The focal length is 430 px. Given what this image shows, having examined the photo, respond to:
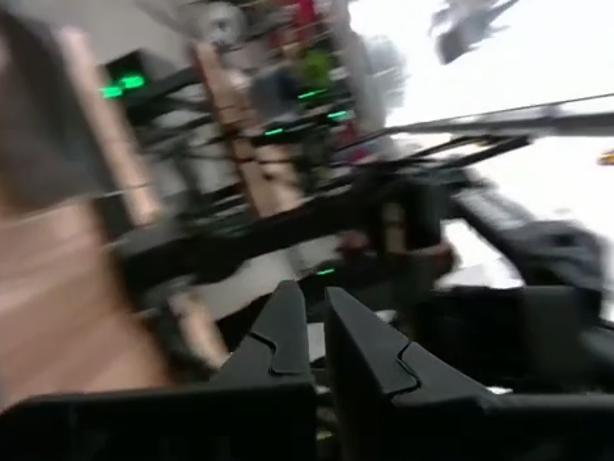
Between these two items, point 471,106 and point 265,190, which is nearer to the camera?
point 265,190

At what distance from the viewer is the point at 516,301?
233 mm

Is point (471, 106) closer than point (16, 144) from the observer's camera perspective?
No

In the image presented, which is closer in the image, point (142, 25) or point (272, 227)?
point (272, 227)

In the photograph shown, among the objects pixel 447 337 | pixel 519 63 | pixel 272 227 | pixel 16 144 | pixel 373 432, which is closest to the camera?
pixel 373 432

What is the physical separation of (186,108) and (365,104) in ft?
10.693

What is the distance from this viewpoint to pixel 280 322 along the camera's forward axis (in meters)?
0.081

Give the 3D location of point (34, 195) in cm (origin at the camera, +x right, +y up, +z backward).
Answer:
(-30.2, 3.9, -46.0)

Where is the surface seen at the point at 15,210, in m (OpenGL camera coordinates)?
(-0.329, 0.023, -0.466)

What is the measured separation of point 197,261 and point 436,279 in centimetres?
40.8

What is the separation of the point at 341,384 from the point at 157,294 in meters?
0.592

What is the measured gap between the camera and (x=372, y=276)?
0.898 feet

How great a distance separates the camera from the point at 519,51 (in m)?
3.111

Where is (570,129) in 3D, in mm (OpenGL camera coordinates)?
(1520, 586, -2476)

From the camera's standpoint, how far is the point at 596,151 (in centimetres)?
298.5

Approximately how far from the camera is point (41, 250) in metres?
0.485

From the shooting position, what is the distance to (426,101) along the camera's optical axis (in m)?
4.738

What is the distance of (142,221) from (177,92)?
4.098 ft

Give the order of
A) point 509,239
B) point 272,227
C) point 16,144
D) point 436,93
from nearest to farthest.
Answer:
1. point 509,239
2. point 16,144
3. point 272,227
4. point 436,93

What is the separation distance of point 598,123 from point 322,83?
1.561m

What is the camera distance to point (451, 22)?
3940 mm

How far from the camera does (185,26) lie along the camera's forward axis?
481.3 cm

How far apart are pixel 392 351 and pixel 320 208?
504mm
